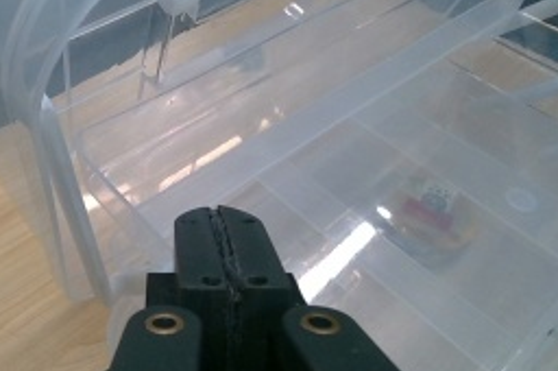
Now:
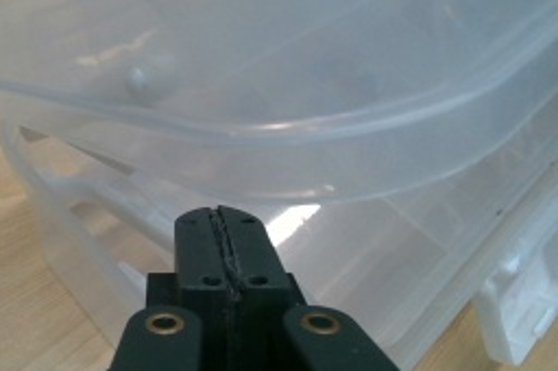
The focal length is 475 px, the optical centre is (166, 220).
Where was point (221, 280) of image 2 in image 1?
on the gripper
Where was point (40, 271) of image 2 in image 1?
out of view
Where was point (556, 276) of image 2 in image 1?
out of view
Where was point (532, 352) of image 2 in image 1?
out of view
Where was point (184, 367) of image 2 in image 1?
on the gripper
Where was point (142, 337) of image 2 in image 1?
on the gripper
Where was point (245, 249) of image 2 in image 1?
on the gripper
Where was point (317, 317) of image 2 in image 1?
on the gripper
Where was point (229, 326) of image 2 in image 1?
on the gripper
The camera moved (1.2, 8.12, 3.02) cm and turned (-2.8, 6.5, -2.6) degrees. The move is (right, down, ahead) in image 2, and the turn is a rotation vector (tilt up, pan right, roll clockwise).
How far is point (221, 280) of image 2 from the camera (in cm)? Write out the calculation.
Match in image 1: it moves with the camera, so can't triangulate
Depth by eye ≈ 8.5 cm
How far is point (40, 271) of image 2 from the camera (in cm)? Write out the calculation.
Match in image 1: out of view, so can't triangulate
Depth by eye ≈ 27.5 cm
